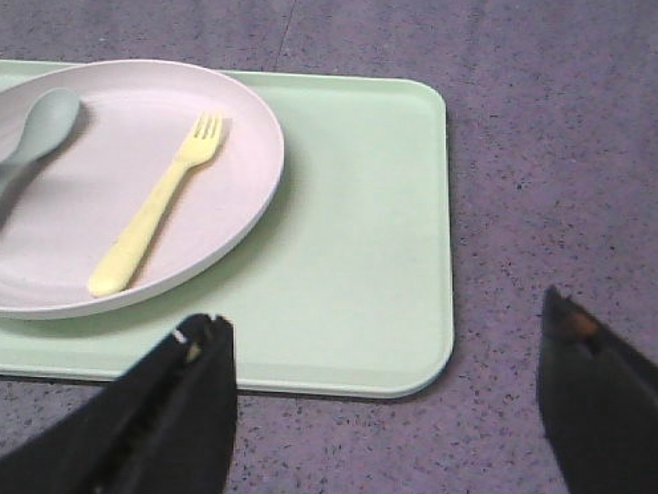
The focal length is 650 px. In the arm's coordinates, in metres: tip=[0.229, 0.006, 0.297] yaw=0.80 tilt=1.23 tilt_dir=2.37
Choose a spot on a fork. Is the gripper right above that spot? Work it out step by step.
Fork: at (116, 268)
Going straight down, the gripper lands: below the picture
Gap right in the picture ≈ -0.150 m
Gap up in the picture ≈ 0.180 m
Picture right, in the arm's axes = (cos(yaw), sin(yaw)) = (cos(0.80), sin(0.80)) = (0.697, 0.717)
Picture up, in the arm's axes = (-sin(yaw), cos(yaw)) = (-0.717, 0.697)
Move = gap right * picture right + gap up * picture up = -0.150 * (0.697, 0.717) + 0.180 * (-0.717, 0.697) = (-0.234, 0.018) m
Goal = tip + move = (0.229, 0.006) + (-0.234, 0.018) = (-0.005, 0.024) m
Distance to move = sqrt((-0.234)^2 + 0.018^2) = 0.235 m
Lined up (within 0.02 m)? 0.235 >= 0.02, so no
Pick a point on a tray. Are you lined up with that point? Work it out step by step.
Tray: at (334, 292)
Going straight down, the gripper lands: below the picture
Gap right in the picture ≈ -0.028 m
Gap up in the picture ≈ 0.167 m
Picture right, in the arm's axes = (cos(yaw), sin(yaw)) = (cos(0.80), sin(0.80)) = (0.697, 0.717)
Picture up, in the arm's axes = (-sin(yaw), cos(yaw)) = (-0.717, 0.697)
Move = gap right * picture right + gap up * picture up = -0.028 * (0.697, 0.717) + 0.167 * (-0.717, 0.697) = (-0.139, 0.096) m
Goal = tip + move = (0.229, 0.006) + (-0.139, 0.096) = (0.090, 0.102) m
Distance to move = sqrt((-0.139)^2 + 0.096^2) = 0.169 m
Lined up (within 0.02 m)? 0.169 >= 0.02, so no
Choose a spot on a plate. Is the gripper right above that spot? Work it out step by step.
Plate: at (74, 202)
Going straight down, the gripper lands: below the picture
Gap right in the picture ≈ -0.193 m
Gap up in the picture ≈ 0.239 m
Picture right, in the arm's axes = (cos(yaw), sin(yaw)) = (cos(0.80), sin(0.80)) = (0.697, 0.717)
Picture up, in the arm's axes = (-sin(yaw), cos(yaw)) = (-0.717, 0.697)
Move = gap right * picture right + gap up * picture up = -0.193 * (0.697, 0.717) + 0.239 * (-0.717, 0.697) = (-0.306, 0.028) m
Goal = tip + move = (0.229, 0.006) + (-0.306, 0.028) = (-0.077, 0.034) m
Distance to move = sqrt((-0.306)^2 + 0.028^2) = 0.307 m
Lined up (within 0.02 m)? 0.307 >= 0.02, so no
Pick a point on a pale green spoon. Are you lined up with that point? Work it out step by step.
Pale green spoon: at (53, 113)
Going straight down, the gripper lands: below the picture
Gap right in the picture ≈ -0.228 m
Gap up in the picture ≈ 0.314 m
Picture right, in the arm's axes = (cos(yaw), sin(yaw)) = (cos(0.80), sin(0.80)) = (0.697, 0.717)
Picture up, in the arm's axes = (-sin(yaw), cos(yaw)) = (-0.717, 0.697)
Move = gap right * picture right + gap up * picture up = -0.228 * (0.697, 0.717) + 0.314 * (-0.717, 0.697) = (-0.384, 0.055) m
Goal = tip + move = (0.229, 0.006) + (-0.384, 0.055) = (-0.155, 0.061) m
Distance to move = sqrt((-0.384)^2 + 0.055^2) = 0.388 m
Lined up (within 0.02 m)? 0.388 >= 0.02, so no
